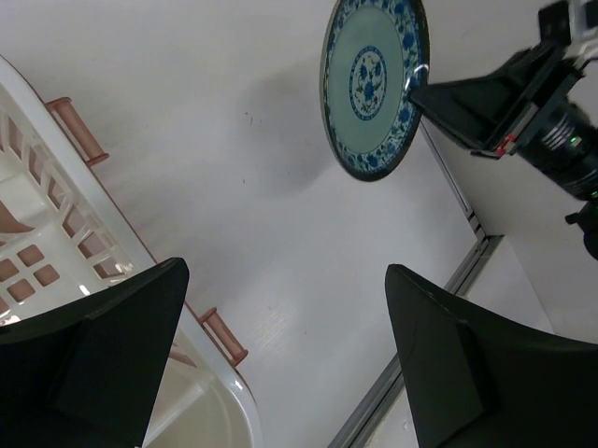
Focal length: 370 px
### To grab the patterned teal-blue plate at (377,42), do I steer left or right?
Right.

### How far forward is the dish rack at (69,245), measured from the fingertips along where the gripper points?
11.7 cm.

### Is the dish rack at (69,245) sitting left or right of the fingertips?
Left.

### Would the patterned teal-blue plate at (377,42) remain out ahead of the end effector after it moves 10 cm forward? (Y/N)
Y.

